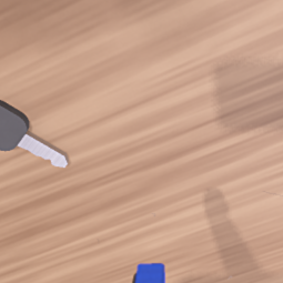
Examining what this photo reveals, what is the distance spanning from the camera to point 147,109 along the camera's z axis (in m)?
0.17

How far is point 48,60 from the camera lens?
0.543 feet

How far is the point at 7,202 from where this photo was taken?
207 mm

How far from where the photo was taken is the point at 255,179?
0.19m

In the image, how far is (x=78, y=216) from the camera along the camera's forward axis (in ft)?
0.68

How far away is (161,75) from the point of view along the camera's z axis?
164 mm

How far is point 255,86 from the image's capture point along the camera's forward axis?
0.534 ft

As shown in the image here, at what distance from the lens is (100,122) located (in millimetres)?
179
